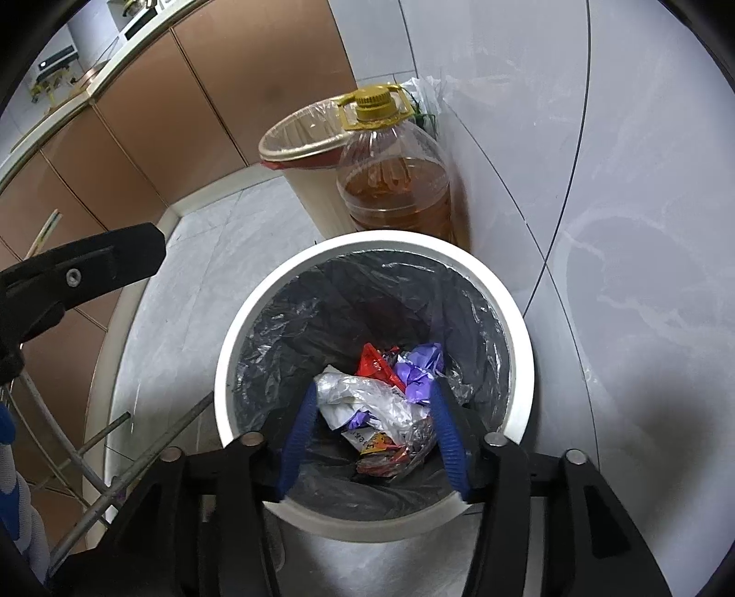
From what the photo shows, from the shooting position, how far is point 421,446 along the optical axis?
0.253 metres

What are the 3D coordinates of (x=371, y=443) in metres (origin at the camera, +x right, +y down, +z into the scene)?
(-0.002, 0.142, 0.286)

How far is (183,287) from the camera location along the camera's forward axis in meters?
0.726

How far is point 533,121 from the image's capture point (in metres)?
0.115

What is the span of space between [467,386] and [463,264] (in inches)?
5.74

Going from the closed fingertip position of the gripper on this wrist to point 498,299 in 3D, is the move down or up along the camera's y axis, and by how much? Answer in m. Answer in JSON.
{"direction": "up", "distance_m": 0.046}

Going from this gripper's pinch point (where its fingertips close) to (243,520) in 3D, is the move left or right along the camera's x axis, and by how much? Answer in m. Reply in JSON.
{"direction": "left", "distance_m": 0.030}

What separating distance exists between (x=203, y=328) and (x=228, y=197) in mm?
597

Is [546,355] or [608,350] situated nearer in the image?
[608,350]

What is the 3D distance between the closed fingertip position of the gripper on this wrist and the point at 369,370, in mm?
183

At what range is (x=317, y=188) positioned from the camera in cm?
44.2

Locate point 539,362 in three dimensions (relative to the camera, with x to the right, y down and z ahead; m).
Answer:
(0.125, 0.037, 0.185)

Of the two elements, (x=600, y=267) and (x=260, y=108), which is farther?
(x=260, y=108)

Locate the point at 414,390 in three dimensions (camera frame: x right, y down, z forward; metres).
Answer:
(0.043, 0.082, 0.291)

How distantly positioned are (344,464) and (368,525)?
0.430ft

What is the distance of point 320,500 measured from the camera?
0.549 feet

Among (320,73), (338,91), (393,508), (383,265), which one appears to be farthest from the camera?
(338,91)

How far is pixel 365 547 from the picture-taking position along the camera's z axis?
0.319m

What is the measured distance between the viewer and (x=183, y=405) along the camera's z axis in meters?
0.520

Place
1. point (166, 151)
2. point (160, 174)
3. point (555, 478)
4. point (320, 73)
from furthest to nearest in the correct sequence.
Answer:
point (160, 174), point (166, 151), point (320, 73), point (555, 478)

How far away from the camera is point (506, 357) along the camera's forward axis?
182 mm

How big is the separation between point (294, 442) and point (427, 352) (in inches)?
9.65

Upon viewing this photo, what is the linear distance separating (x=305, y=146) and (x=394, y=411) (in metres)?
0.377

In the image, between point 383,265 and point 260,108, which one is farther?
point 260,108

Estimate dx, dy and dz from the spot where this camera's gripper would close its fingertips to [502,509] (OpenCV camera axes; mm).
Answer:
(28, 8, -81)

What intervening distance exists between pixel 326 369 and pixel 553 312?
0.249 metres

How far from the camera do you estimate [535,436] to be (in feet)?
0.628
